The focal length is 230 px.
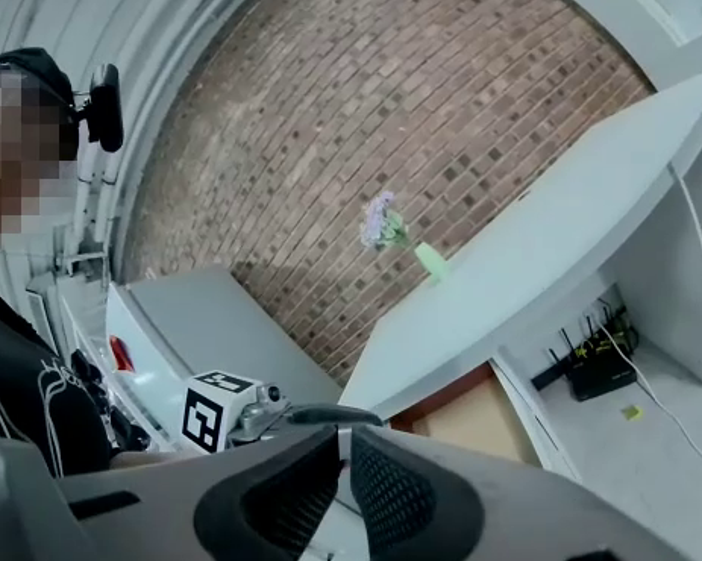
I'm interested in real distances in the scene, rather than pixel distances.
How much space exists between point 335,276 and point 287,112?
0.812 metres

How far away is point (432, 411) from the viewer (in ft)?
1.786

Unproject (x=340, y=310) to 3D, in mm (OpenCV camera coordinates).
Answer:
(-51, 142, 1092)

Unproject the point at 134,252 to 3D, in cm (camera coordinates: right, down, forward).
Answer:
(-178.8, -29.4, 147.8)

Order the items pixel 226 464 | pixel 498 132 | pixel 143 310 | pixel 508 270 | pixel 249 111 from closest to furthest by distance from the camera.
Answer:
pixel 226 464, pixel 508 270, pixel 143 310, pixel 498 132, pixel 249 111

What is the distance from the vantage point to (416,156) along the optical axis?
865 mm

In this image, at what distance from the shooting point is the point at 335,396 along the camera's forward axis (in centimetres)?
104.6

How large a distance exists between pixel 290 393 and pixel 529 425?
2.767 ft

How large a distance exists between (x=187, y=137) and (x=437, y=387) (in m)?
1.747

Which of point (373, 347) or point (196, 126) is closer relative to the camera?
point (373, 347)

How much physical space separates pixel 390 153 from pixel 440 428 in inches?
38.37

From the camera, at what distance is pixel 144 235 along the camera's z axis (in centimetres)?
139.4

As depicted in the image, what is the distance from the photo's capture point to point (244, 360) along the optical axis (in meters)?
0.832

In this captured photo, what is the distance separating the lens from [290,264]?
1.110m

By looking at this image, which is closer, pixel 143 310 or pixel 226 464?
pixel 226 464

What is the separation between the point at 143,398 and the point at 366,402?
3.474 feet

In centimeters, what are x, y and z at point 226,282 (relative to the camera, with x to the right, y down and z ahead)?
(-62.8, 0.0, 107.5)

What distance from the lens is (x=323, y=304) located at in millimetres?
1108

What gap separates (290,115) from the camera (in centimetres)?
95.3

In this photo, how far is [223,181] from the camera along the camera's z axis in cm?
111.2

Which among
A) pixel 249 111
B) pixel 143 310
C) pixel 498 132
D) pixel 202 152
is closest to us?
pixel 143 310

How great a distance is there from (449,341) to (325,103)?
3.520 feet

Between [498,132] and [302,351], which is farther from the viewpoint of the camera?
[302,351]
